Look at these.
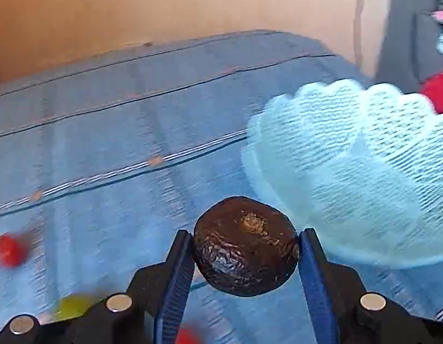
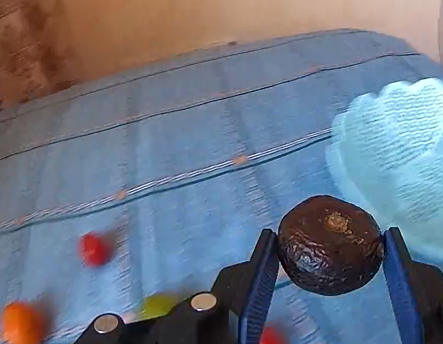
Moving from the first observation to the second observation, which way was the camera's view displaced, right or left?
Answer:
Left.
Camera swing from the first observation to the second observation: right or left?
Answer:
Left.
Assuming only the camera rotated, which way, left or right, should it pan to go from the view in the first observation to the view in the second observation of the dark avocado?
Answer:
Left.
